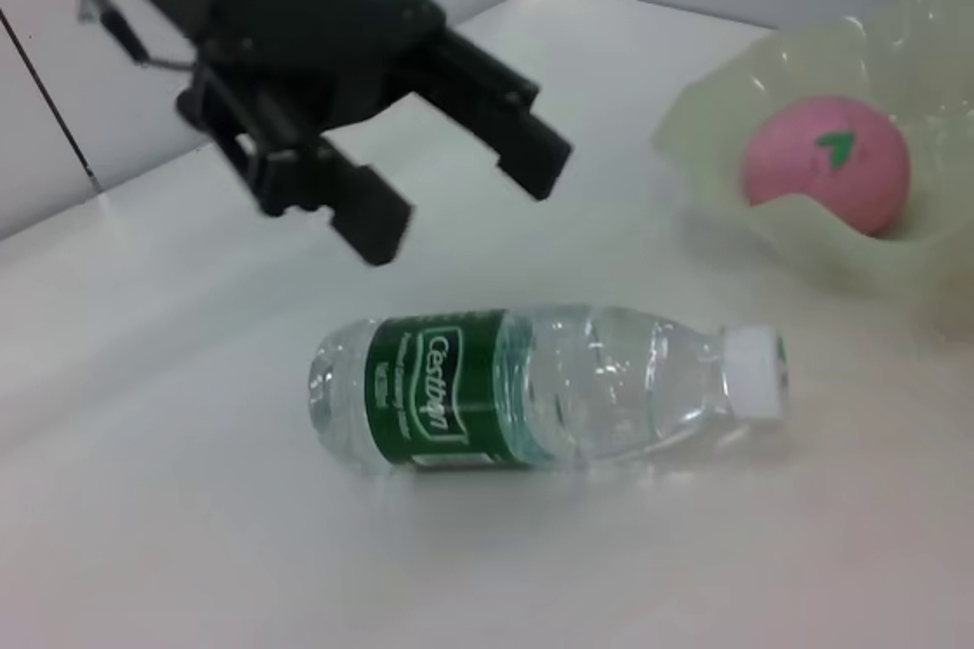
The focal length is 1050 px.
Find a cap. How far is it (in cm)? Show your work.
Position in the image: (756, 370)
Edge pixels: (755, 327), (755, 420)
Apparent span = 420 − 327 = 93 px
Physical span ≈ 3.2 cm
Depth = focal length × physical span ÷ apparent span = 1050 × 3.2 ÷ 93 = 36.1 cm
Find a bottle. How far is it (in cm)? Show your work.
Position in the image: (570, 384)
Edge pixels: (309, 393), (786, 380)
Apparent span = √((786 − 309)² + (393 − 380)²) = 477 px
Physical span ≈ 18.1 cm
Depth = focal length × physical span ÷ apparent span = 1050 × 18.1 ÷ 477 = 39.8 cm
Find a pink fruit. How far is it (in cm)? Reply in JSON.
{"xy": [832, 150], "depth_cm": 44.5}
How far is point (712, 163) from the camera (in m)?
0.495
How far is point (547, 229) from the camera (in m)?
0.573
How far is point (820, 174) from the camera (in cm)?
44.6
